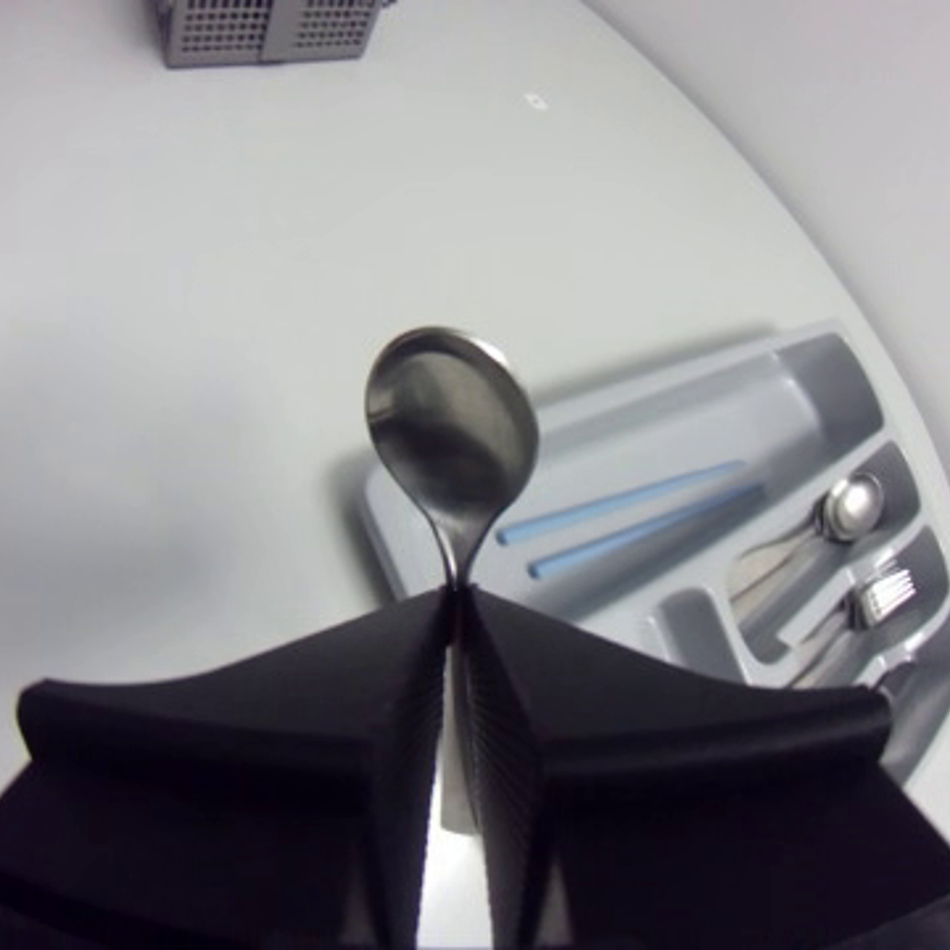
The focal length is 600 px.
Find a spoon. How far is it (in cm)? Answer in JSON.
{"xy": [447, 434], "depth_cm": 10.0}
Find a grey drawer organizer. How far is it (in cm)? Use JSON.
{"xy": [822, 397], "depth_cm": 38.2}
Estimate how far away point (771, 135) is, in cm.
52.8
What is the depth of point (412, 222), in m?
0.316
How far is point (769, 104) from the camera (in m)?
0.510
